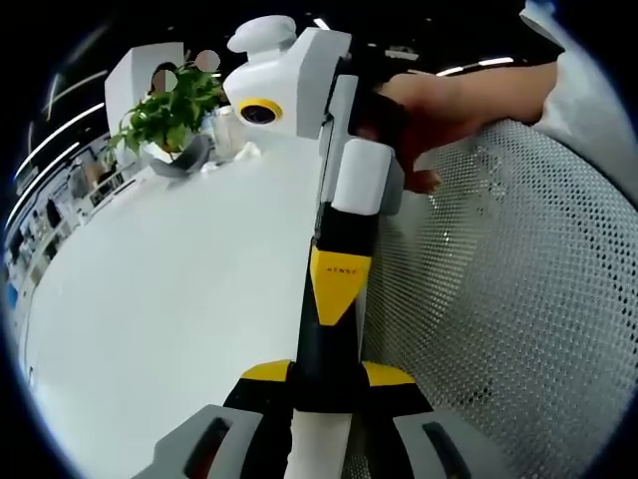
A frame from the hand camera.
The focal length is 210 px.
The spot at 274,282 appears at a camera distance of 17.4 centimetres.
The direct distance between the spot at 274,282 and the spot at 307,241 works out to 5.8 centimetres.
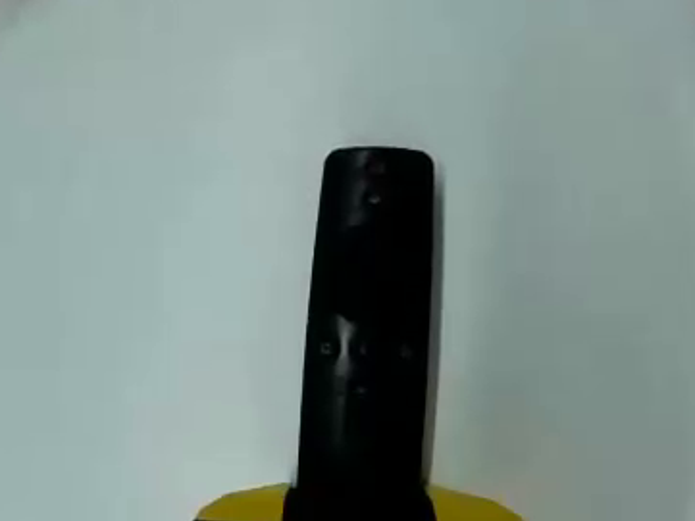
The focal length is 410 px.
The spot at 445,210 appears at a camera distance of 13.8 centimetres.
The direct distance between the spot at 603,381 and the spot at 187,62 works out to 22.2 centimetres.
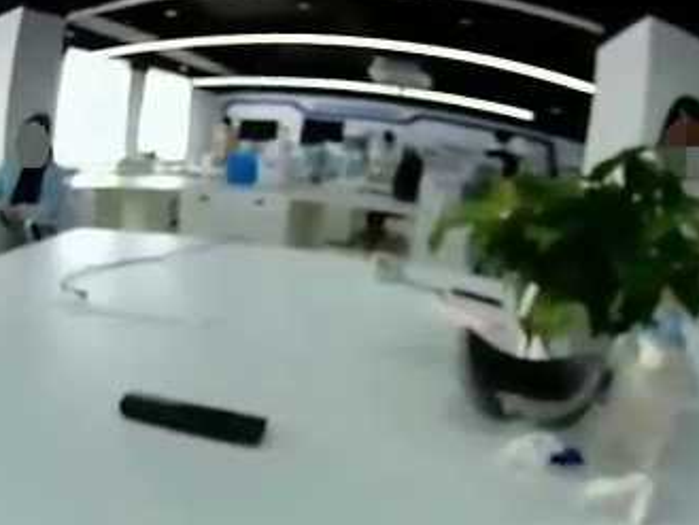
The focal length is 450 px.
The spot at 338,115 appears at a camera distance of 554.6 centimetres.
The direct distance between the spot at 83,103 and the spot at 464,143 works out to 462.7 centimetres.
